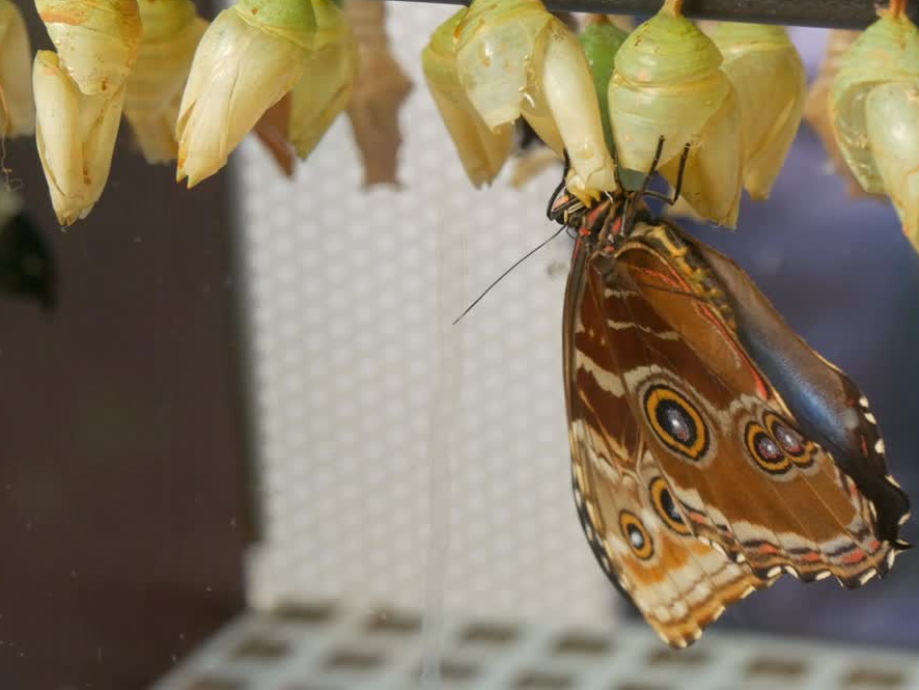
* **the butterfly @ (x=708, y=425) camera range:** 305 mm
